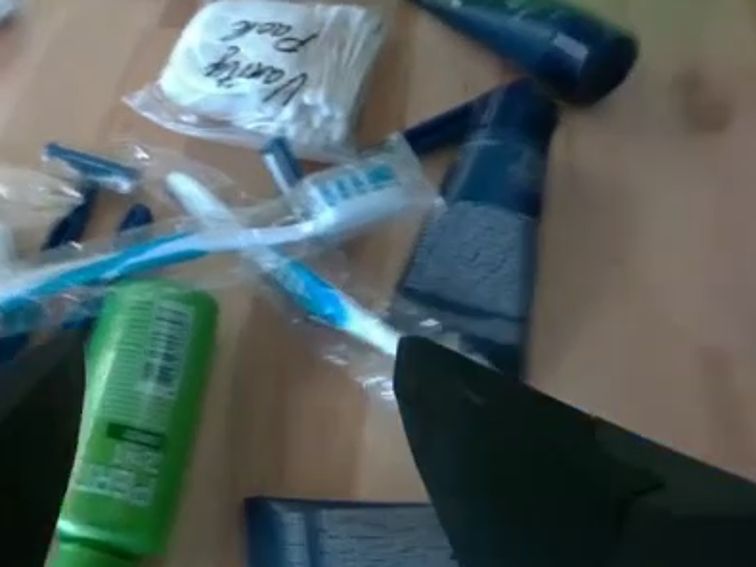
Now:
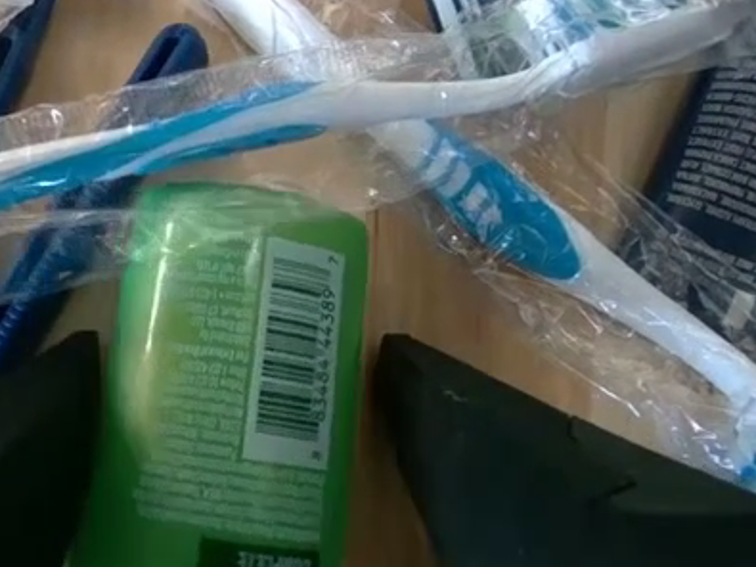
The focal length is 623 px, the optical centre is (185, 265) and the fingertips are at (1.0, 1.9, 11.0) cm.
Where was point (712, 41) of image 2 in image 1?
[411, 203]
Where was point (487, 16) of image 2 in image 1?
[294, 196]
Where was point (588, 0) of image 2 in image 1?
[338, 187]
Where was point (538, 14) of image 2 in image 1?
[314, 194]
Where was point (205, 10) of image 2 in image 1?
[168, 200]
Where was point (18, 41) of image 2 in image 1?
[75, 219]
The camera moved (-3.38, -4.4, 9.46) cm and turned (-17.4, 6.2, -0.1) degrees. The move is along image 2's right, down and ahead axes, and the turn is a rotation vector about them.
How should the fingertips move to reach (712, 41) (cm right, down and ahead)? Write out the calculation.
Same point in image 1: (411, 203)
Lens distortion: small
Without the rotation = (411, 203) rotated by (17.4, -6.2, 0.1) degrees = (352, 6)
Parallax in x = 352 - 712 = -360 px
Pixels from centre = 352 - 185 = 167 px
Depth = (focal length * move right - pixels from centre * move ahead) / parallax = (623 * (-3.38) - 167 * 9.46) / (-360) = (-2105.74 - 1579.82) / (-360) = -3685.56 / (-360) = 10.2 cm
Right of the camera ~ 8.8 cm
Down from the camera ~ -3.7 cm
From the fingertips = (right, down, depth) - fingertips = (8.8, -3.7, 10.2) - (1.0, 1.9, 11.0) = (7.8, -5.6, -0.8) cm
Between the fingers? no
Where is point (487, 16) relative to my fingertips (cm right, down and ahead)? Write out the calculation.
Same point in image 1: (294, 196)
Lens distortion: small
Without the rotation = (294, 196) rotated by (17.4, -6.2, 0.1) degrees = (232, -6)
Parallax in x = 232 - 487 = -255 px
Pixels from centre = 232 - 185 = 47 px
Depth = (focal length * move right - pixels from centre * move ahead) / parallax = (623 * (-3.38) - 47 * 9.46) / (-255) = (-2105.74 - 444.62) / (-255) = -2550.36 / (-255) = 10.0 cm
Right of the camera = (x - centre x) * depth / focal length = (487 - 185) * 10.0 / 623 = 4.8 cm
Down from the camera = (y - centre y) * depth / focal length = (16 - 265) * 10.0 / 623 = -4.0 cm
From the fingertips = (right, down, depth) - fingertips = (4.8, -4.0, 10.0) - (1.0, 1.9, 11.0) = (3.8, -5.9, -1.0) cm
Between the fingers? no
